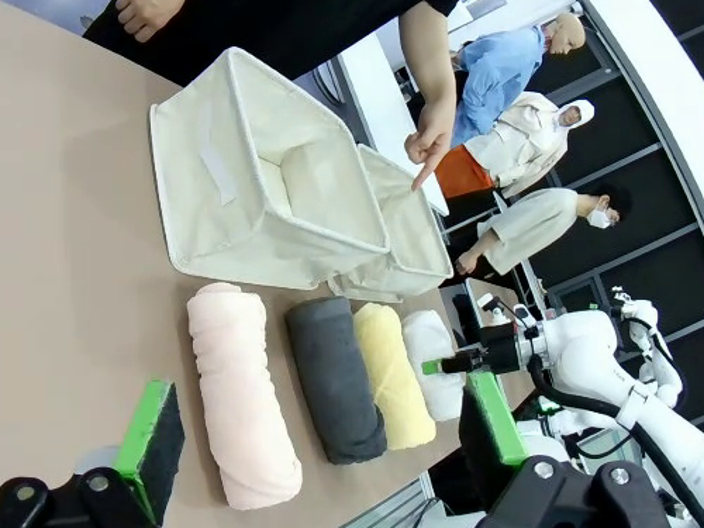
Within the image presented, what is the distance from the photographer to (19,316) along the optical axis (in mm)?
328

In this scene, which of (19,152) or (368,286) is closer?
(19,152)

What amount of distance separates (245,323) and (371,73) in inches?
54.62

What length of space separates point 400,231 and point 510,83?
1339 millimetres

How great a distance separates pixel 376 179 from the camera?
37.36 inches

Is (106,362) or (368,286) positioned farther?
(368,286)

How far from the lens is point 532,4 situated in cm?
380.8

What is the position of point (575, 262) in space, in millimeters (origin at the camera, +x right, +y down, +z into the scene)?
(1912, -3, 4100)

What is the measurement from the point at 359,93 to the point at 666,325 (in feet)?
11.607

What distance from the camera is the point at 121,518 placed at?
8.0 cm

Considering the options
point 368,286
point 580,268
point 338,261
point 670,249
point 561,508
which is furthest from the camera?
point 580,268

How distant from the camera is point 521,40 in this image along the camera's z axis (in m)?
1.941

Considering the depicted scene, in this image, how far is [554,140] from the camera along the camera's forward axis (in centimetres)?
299.3

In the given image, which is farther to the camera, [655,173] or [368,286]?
[655,173]

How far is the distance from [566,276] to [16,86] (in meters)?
4.349

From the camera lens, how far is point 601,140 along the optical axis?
154.58 inches

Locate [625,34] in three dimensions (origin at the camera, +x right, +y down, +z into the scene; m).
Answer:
(2.368, -1.913, 3.617)

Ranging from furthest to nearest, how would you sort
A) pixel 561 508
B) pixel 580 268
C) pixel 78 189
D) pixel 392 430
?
pixel 580 268 → pixel 392 430 → pixel 78 189 → pixel 561 508

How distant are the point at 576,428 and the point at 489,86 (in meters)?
1.468

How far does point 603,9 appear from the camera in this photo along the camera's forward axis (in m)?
3.691

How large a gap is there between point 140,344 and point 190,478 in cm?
12.9

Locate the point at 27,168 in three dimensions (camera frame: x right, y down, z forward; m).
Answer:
(-0.281, -0.083, 0.377)

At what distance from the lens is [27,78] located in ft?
1.322
